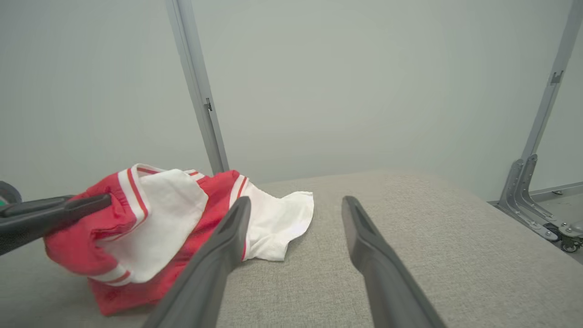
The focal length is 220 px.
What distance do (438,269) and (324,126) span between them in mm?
505

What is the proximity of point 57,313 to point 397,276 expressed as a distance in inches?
11.82

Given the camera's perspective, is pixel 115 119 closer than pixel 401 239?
No

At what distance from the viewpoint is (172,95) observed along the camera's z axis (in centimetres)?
62.0

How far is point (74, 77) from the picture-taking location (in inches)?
22.69

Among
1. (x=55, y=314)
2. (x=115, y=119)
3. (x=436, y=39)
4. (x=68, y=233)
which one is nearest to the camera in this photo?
(x=68, y=233)

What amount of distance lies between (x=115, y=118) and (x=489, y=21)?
1.025 metres

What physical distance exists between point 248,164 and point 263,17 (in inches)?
15.23

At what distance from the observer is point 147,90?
609mm

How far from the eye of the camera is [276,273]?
22.6 cm

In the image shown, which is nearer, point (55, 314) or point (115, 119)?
point (55, 314)

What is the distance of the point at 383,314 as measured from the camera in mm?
63

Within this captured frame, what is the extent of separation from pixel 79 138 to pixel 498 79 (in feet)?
3.966

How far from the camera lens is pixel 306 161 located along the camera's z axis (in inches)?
27.82

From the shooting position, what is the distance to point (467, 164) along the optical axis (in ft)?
2.344

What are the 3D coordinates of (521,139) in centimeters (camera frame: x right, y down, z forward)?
(71.8, -13.1, 67.4)

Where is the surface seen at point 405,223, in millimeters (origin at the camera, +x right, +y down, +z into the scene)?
(146, 54, 286)

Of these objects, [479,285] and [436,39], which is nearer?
[479,285]

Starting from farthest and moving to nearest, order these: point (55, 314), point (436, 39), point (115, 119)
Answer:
1. point (115, 119)
2. point (436, 39)
3. point (55, 314)

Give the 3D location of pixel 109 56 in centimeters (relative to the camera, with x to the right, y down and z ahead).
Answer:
(-47.2, -32.5, 56.5)

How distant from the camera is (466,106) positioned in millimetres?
627

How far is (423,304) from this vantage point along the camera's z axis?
6.0cm

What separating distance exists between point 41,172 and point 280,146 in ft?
2.507
